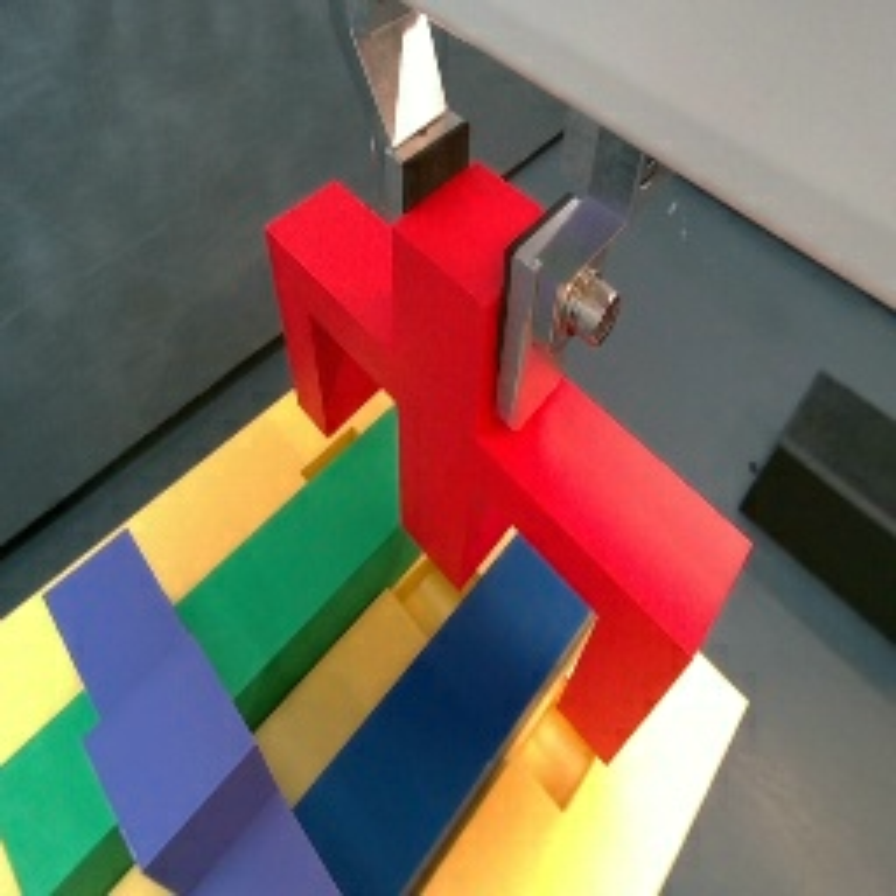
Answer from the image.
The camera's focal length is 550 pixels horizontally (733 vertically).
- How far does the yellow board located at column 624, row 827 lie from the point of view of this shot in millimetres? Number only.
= 199
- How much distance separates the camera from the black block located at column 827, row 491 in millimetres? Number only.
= 290
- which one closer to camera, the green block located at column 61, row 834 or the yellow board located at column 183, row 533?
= green block
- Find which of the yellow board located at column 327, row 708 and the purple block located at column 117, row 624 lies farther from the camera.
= yellow board
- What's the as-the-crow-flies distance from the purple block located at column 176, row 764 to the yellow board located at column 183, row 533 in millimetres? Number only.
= 128
